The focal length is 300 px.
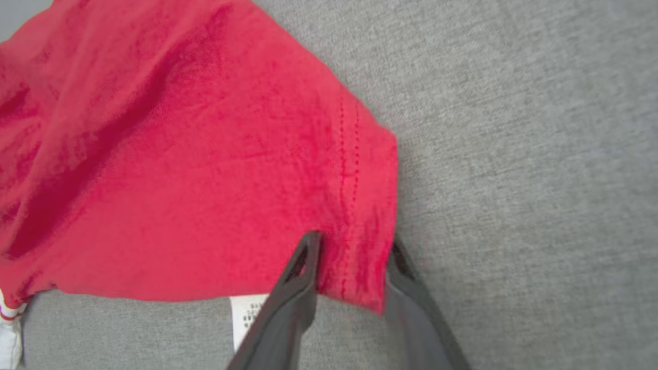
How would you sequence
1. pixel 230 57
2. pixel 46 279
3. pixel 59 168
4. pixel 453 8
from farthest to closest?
pixel 46 279 → pixel 59 168 → pixel 230 57 → pixel 453 8

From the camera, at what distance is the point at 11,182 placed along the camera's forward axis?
18.3 centimetres

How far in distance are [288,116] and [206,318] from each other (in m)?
0.092

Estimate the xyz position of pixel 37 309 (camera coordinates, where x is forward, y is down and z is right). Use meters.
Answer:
(0.199, 0.084, -0.197)

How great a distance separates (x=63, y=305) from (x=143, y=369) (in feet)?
0.264

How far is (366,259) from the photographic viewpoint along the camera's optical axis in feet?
0.296

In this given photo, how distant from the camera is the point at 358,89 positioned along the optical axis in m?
0.113

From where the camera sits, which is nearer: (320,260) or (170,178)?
(320,260)

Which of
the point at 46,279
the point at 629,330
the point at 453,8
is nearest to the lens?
the point at 629,330

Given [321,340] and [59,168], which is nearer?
[321,340]

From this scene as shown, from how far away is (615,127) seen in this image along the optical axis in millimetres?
75

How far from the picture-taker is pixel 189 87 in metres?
0.139

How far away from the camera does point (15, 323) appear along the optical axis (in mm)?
206

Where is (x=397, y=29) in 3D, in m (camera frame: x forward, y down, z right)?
(0.111, -0.055, 0.024)

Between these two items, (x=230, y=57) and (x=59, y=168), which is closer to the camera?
(x=230, y=57)

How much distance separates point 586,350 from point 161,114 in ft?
0.596

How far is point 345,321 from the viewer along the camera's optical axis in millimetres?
100

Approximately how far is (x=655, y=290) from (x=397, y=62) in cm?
9.9

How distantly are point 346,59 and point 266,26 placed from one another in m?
0.034

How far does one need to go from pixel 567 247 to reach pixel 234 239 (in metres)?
0.112

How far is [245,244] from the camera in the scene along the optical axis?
0.391 feet

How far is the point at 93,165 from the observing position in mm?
162

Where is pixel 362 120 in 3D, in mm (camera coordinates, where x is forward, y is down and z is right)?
(100, -21, 11)
